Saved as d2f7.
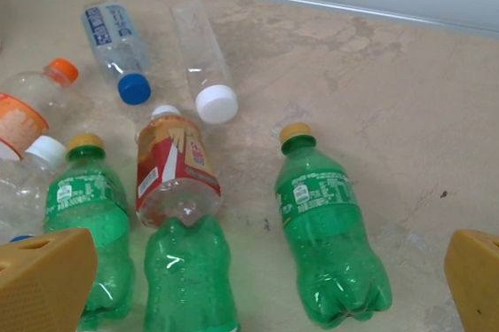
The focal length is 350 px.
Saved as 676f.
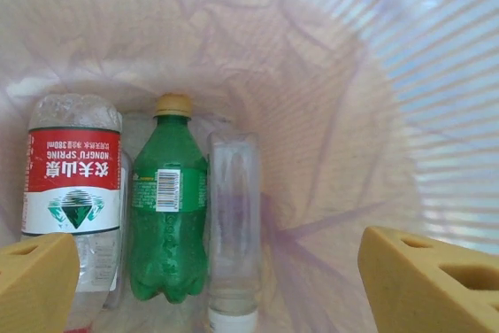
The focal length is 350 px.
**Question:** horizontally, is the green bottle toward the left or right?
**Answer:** Left

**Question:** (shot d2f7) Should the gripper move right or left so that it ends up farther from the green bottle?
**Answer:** Left

